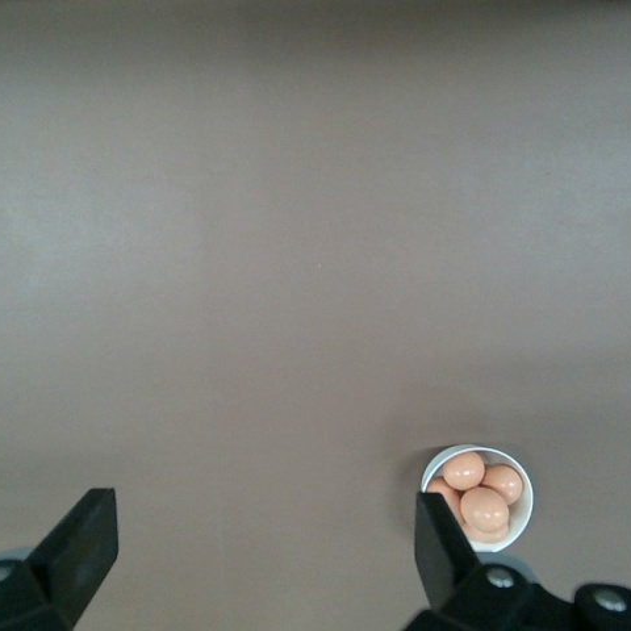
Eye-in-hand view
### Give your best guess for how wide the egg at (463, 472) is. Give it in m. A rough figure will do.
I'd say 0.04 meters.

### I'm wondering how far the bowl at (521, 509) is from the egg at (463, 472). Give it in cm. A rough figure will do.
approx 8 centimeters

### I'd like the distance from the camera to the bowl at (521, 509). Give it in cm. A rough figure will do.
I'd say 54 centimeters.

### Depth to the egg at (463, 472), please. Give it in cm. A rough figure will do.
It's roughly 52 centimeters from the lens.

